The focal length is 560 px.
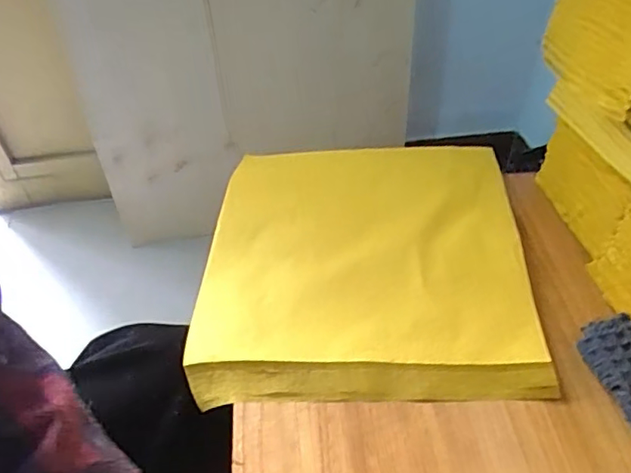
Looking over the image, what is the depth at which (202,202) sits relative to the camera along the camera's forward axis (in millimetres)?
1172

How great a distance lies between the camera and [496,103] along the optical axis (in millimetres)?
1234

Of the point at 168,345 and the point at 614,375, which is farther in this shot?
the point at 168,345

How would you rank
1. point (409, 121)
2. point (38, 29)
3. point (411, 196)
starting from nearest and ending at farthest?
point (411, 196), point (38, 29), point (409, 121)

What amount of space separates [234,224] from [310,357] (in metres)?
0.18

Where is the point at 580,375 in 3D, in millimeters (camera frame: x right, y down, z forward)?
(218, 115, 432)

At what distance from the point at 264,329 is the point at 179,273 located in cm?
79.5

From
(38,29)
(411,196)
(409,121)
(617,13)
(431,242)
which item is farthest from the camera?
(409,121)

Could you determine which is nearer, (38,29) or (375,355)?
(375,355)

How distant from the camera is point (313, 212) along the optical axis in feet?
1.89

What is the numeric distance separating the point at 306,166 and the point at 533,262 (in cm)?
26.9

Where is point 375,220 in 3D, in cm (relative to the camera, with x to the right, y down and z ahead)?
(6.1, -1.5, 56.2)

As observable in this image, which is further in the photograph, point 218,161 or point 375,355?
point 218,161

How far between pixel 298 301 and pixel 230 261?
0.08 meters

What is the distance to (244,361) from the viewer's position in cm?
44.4

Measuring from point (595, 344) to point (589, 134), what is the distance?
8.10 inches

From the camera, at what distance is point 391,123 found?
123.0 cm

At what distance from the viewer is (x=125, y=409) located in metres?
0.47

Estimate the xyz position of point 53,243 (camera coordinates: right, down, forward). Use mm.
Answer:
(-558, 22, 1251)

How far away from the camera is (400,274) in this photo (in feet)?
1.67

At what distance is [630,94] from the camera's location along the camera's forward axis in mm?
424

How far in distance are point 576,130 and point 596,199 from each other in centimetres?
7.2

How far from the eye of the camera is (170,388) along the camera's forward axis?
46.6 centimetres
